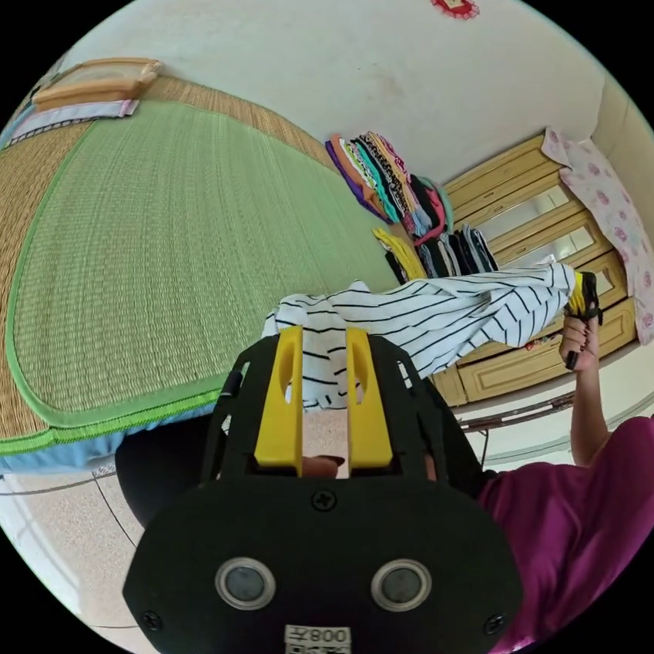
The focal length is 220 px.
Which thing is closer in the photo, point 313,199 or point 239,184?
point 239,184

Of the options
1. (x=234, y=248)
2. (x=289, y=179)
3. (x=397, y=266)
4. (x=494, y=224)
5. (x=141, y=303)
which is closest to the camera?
(x=141, y=303)

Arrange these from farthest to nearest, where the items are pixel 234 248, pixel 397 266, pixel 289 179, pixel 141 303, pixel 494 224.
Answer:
pixel 494 224
pixel 397 266
pixel 289 179
pixel 234 248
pixel 141 303

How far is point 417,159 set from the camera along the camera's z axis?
177.5 cm

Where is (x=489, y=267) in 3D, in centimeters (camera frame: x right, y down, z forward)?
(142.5, -53.5, 155.8)

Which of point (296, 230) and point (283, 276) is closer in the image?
point (283, 276)

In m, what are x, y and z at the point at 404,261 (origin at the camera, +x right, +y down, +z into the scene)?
(0.422, -0.361, 1.121)

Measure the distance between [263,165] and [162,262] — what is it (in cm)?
59.6

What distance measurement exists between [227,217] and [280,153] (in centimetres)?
64.5

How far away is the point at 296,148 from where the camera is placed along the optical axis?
0.96 meters

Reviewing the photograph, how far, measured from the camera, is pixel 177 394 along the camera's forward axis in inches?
10.24

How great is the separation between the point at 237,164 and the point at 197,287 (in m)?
0.51

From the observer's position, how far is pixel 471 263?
1637 millimetres

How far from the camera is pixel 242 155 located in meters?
0.60

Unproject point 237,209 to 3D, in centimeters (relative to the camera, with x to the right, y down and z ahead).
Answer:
(-22.7, -30.5, 48.5)

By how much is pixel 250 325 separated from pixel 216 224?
0.26m

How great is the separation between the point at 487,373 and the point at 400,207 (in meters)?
2.22

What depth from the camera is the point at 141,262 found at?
282mm

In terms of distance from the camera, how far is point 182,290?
324 mm

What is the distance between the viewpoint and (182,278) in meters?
0.33

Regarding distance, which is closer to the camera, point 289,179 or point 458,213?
point 289,179

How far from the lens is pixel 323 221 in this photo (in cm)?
78.1

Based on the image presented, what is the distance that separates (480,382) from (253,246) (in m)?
2.95
